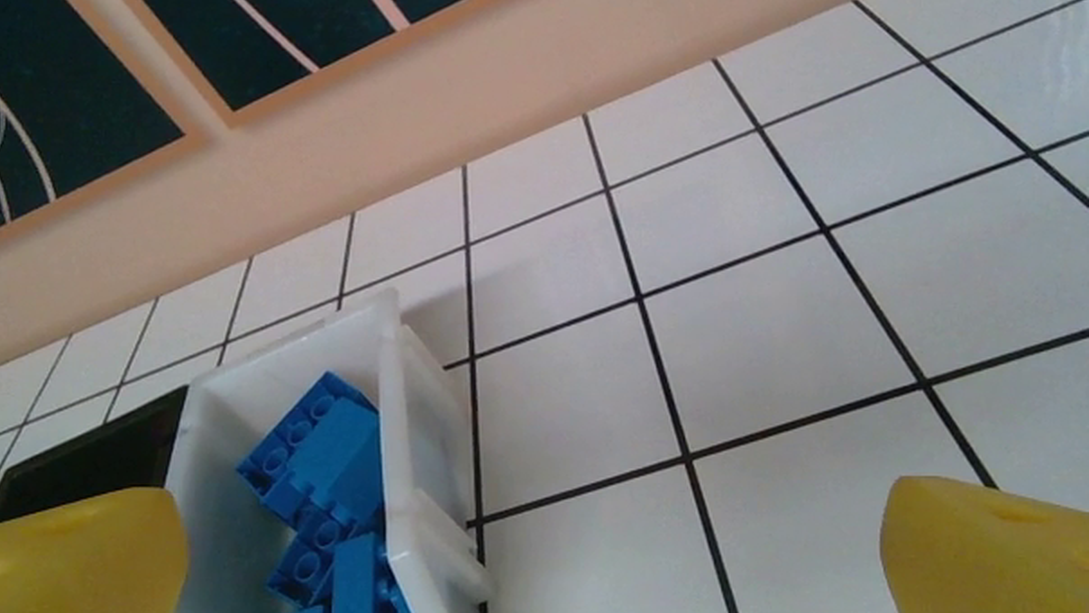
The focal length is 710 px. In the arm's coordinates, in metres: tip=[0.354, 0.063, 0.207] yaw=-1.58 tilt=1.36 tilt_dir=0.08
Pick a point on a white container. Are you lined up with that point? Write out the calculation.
White container: at (361, 343)
Spot straight below the gripper: below the picture
Gap right in the picture ≈ -0.139 m
Gap up in the picture ≈ 0.196 m
Picture right, in the arm's axes = (cos(yaw), sin(yaw)) = (cos(-1.58), sin(-1.58)) = (-0.009, -1.000)
Picture up, in the arm's axes = (-sin(yaw), cos(yaw)) = (1.000, -0.009)
Move = gap right × picture right + gap up × picture up = -0.139 × (-0.009, -1.000) + 0.196 × (1.000, -0.009) = (0.197, 0.137) m
Goal = tip + move = (0.354, 0.063) + (0.197, 0.137) = (0.551, 0.200) m
Distance to move = √(0.197² + 0.137²) = 0.240 m
Lined up (within 0.02 m)? 0.240 ≥ 0.02, so no
